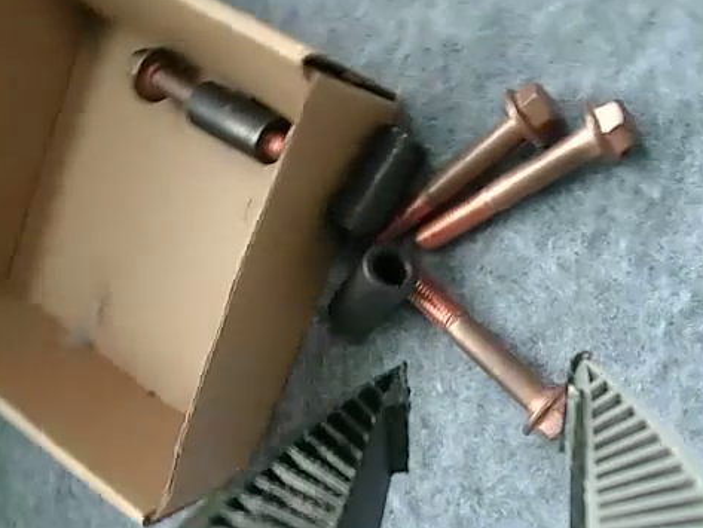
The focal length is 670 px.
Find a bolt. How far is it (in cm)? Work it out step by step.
Location: (605, 134)
Edges: (467, 231), (630, 114)
Size in pixels = √((630 − 467)² + (231 − 114)²) = 201 px
Real size ≈ 6.0 cm
Depth = focal length × real size / size in pixels = 670 × 6.0 / 201 = 20.0 cm
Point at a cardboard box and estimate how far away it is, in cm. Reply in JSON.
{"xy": [150, 264], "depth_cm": 27.0}
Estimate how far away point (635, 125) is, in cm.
19.2
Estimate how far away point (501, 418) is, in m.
0.214
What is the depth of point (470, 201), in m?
0.206
